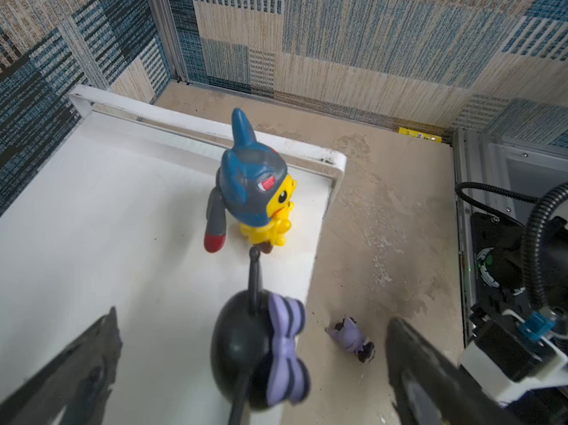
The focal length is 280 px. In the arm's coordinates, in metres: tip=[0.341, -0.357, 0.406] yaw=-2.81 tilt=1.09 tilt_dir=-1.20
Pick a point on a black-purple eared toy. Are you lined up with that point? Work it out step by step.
Black-purple eared toy: pixel (241, 355)
Going straight down, the gripper lands at: (251, 334)
Offset right in the image ≈ -0.003 m
Offset up in the image ≈ -0.005 m
Image right, in the arm's axes = (cos(yaw), sin(yaw)) = (cos(-2.81), sin(-2.81)) = (-0.946, -0.326)
Image up, in the arm's axes = (-sin(yaw), cos(yaw)) = (0.326, -0.946)
Move = offset right × image right + offset up × image up = -0.003 × (-0.946, -0.326) + (-0.005) × (0.326, -0.946) = (0.001, 0.006) m
Goal = tip + move = (0.341, -0.357) + (0.001, 0.006) = (0.342, -0.351) m
Distance to move = √(0.001² + 0.006²) = 0.006 m
Lined up (within 0.02 m)? 0.006 < 0.02, so yes
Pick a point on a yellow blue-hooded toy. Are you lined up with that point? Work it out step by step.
Yellow blue-hooded toy: pixel (255, 196)
Going straight down, the gripper lands at: (251, 334)
Offset right in the image ≈ 0.002 m
Offset up in the image ≈ 0.051 m
Image right, in the arm's axes = (cos(yaw), sin(yaw)) = (cos(-2.81), sin(-2.81)) = (-0.946, -0.326)
Image up, in the arm's axes = (-sin(yaw), cos(yaw)) = (0.326, -0.946)
Move = offset right × image right + offset up × image up = 0.002 × (-0.946, -0.326) + 0.051 × (0.326, -0.946) = (0.015, -0.049) m
Goal = tip + move = (0.341, -0.357) + (0.015, -0.049) = (0.356, -0.406) m
Distance to move = √(0.015² + (-0.049)²) = 0.051 m
Lined up (within 0.02 m)? 0.051 ≥ 0.02, so no
